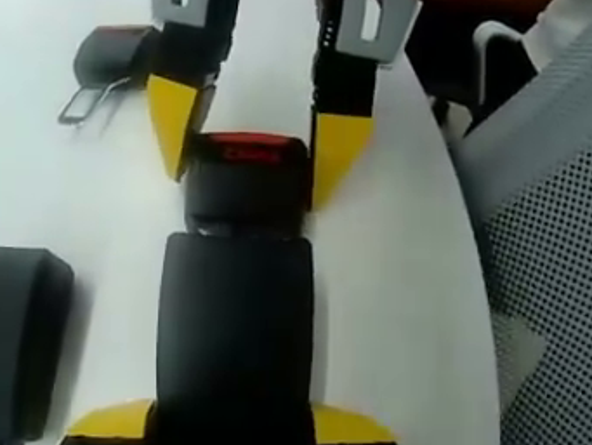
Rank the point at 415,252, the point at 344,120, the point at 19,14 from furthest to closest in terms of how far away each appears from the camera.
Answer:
the point at 19,14
the point at 415,252
the point at 344,120

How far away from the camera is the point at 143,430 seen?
0.08 meters

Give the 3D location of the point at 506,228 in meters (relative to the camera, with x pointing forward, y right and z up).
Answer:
(0.183, 0.119, -0.003)

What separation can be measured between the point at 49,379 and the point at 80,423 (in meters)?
0.05

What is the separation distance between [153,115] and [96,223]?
0.181 ft

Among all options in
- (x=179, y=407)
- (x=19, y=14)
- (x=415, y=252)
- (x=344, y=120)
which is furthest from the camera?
(x=19, y=14)

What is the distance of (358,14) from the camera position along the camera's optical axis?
0.12 m

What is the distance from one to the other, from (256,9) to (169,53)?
166 millimetres

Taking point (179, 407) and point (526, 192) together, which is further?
point (526, 192)

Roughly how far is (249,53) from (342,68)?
0.391 ft

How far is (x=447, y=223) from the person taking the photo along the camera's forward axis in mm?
180

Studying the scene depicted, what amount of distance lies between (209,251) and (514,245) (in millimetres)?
162

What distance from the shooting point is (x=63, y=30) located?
22.3 centimetres

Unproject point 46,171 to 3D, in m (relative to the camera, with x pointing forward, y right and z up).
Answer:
(0.157, -0.127, 0.027)

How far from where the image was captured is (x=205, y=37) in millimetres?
126

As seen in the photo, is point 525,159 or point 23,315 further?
point 525,159

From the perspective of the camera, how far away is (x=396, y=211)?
17.8 centimetres

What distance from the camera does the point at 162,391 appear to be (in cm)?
9.3

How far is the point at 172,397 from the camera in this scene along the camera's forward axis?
9.3 centimetres

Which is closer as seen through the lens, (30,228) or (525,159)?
(30,228)

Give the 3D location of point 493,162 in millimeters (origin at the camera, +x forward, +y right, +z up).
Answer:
(192, 117, 34)

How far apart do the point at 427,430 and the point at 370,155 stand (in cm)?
13.6

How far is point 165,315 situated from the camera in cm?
10.3
